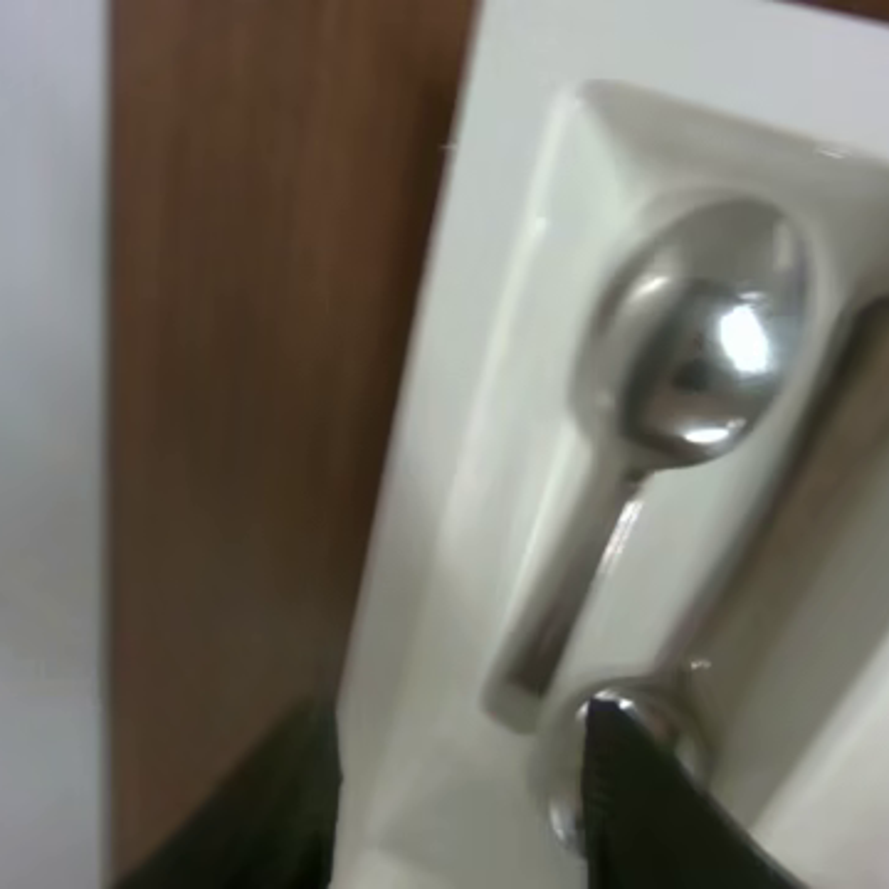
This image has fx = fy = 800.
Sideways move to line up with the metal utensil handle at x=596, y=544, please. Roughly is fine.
Right: 42mm.
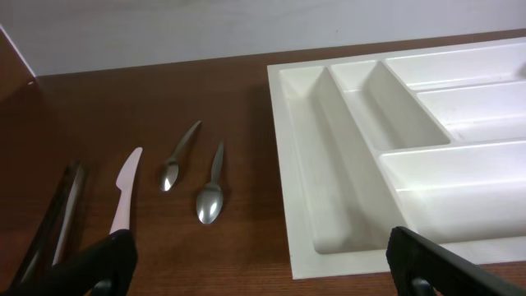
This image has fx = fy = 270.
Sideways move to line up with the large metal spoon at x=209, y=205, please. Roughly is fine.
Left: 56mm.
